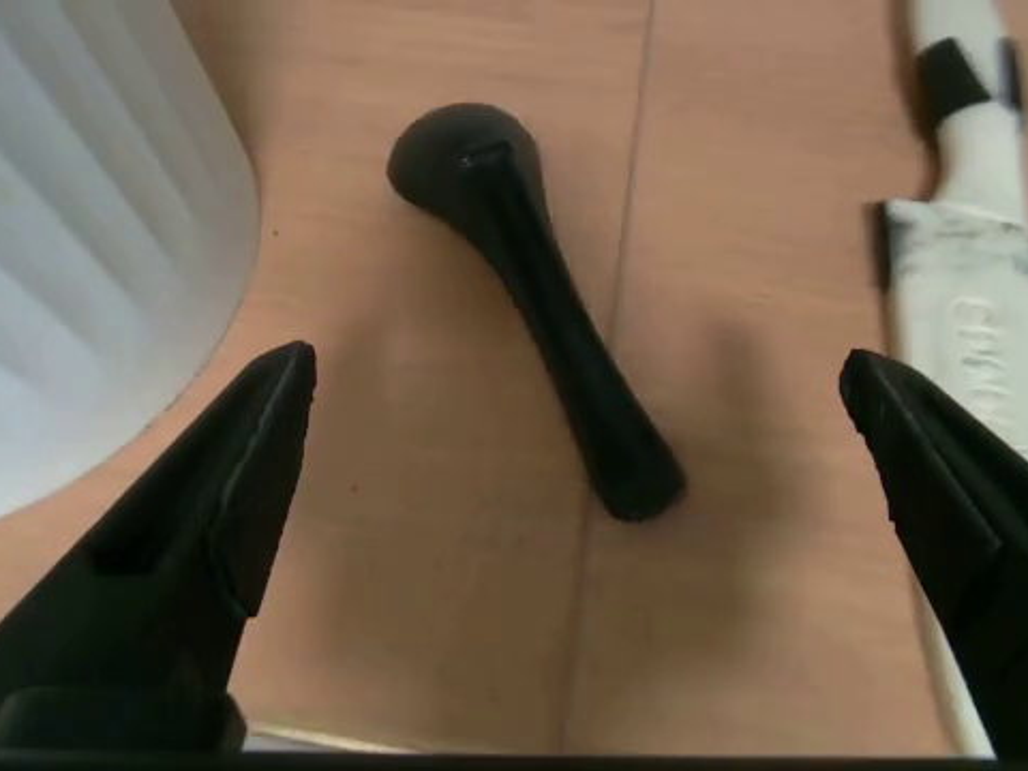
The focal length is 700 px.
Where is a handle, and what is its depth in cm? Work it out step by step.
Position in the image: (966, 52)
Endpoints: (931, 117), (1022, 106)
Size in the image = √((1022 - 931)² + (117 - 106)²) = 92 px
Physical size ≈ 3.4 cm
Depth = focal length × physical size / size in the image = 700 × 3.4 / 92 = 25.9 cm
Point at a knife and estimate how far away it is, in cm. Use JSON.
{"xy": [971, 292], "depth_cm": 23.0}
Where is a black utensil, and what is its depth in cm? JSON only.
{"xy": [465, 157], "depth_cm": 22.1}
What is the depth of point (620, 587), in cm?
19.2
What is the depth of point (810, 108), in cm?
29.4
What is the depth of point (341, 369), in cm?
21.5
